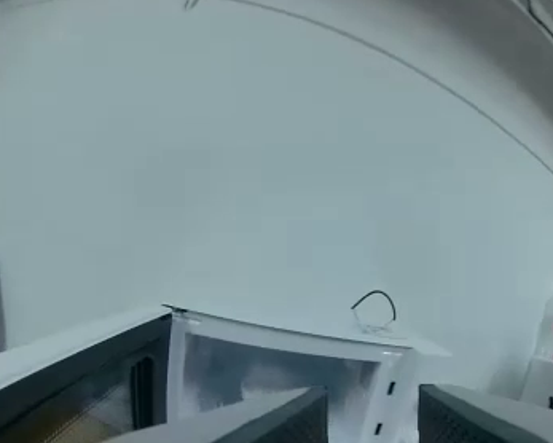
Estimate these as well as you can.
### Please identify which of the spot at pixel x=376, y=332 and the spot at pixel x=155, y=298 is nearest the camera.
The spot at pixel x=376, y=332

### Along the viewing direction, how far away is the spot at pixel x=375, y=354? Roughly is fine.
11 in

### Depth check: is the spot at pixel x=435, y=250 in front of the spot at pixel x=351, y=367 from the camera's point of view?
No

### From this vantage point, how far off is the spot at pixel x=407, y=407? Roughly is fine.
9 in

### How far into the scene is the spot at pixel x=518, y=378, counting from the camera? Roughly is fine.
29 in

